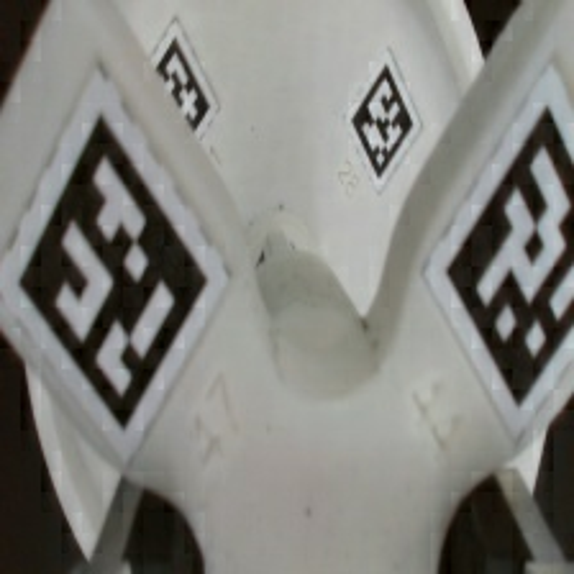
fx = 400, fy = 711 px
How far back from the lens is point (472, 34)?
Answer:
About 16.3cm
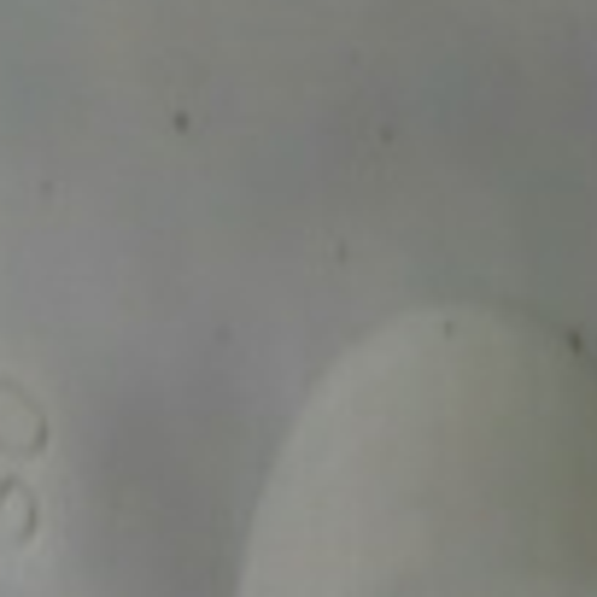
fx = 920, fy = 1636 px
How far back from the lens is point (32, 365)?
Answer:
About 8.8cm
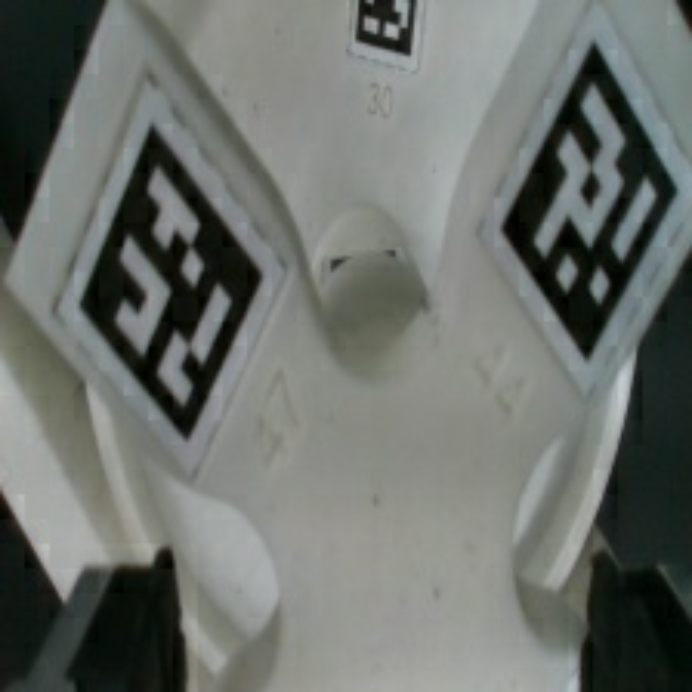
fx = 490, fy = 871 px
How far back from the lens is point (650, 641)?
Answer:
About 6.9cm
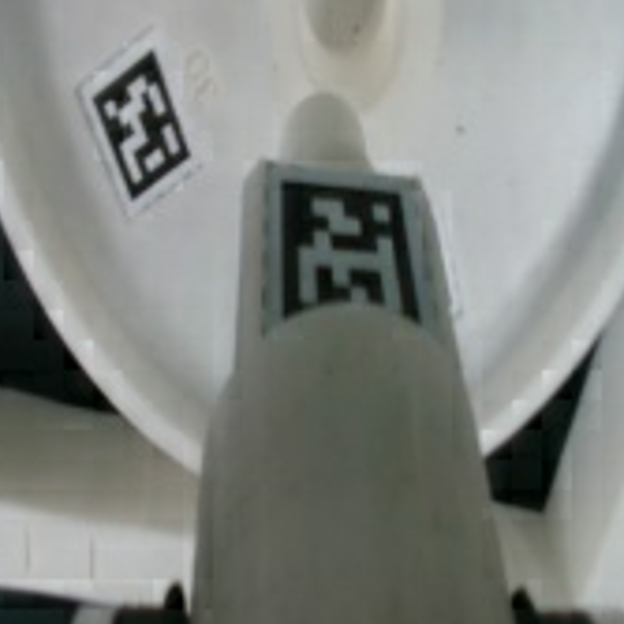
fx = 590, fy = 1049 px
How far back from the lens is point (592, 315)?
Answer:
About 19.5cm
